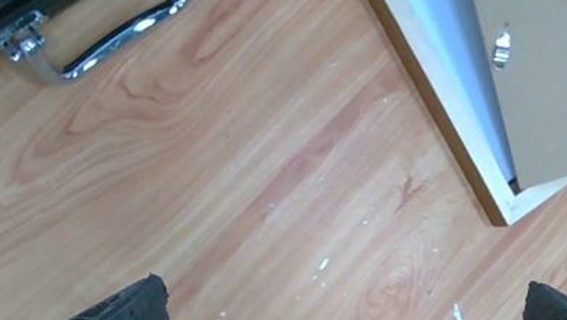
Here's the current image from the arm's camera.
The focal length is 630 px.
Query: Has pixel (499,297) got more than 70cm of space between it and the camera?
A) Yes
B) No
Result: B)
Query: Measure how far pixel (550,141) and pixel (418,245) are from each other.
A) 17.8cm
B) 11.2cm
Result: B)
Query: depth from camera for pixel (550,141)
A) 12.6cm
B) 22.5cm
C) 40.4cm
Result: C)
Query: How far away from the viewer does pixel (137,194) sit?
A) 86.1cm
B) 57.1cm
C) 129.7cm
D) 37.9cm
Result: D)
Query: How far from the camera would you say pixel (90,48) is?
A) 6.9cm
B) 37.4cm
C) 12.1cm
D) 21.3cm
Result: B)
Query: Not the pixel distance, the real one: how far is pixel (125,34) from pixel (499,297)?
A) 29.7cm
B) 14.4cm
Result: A)
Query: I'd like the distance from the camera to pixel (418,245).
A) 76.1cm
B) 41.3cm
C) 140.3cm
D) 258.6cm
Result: B)
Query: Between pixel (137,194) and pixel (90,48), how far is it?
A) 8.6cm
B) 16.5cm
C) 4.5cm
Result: A)
